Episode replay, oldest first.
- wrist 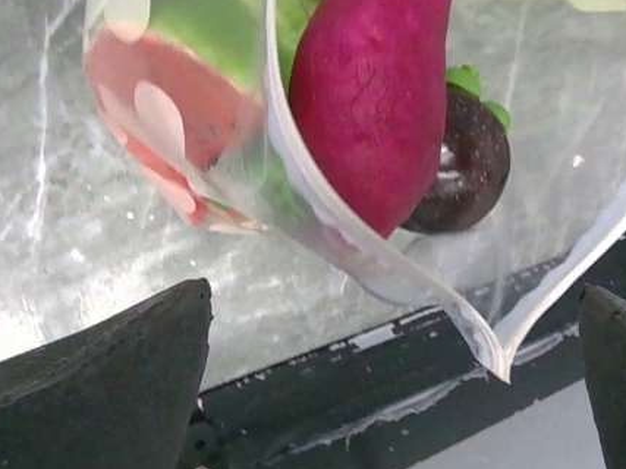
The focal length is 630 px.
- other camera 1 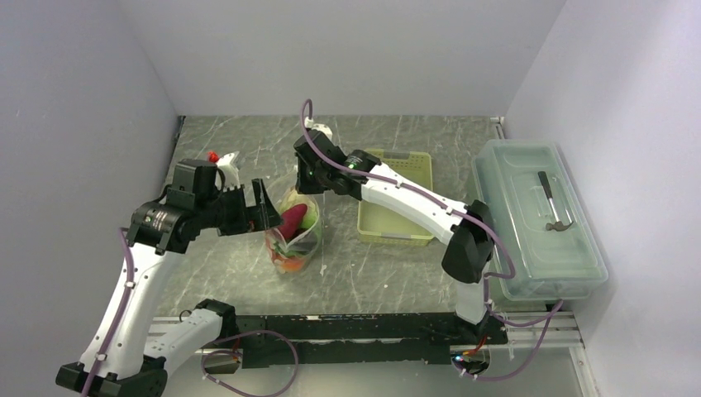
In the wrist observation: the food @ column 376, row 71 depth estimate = 8in
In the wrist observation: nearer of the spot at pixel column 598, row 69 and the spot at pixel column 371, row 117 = the spot at pixel column 371, row 117
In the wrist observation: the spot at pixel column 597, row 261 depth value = 20in
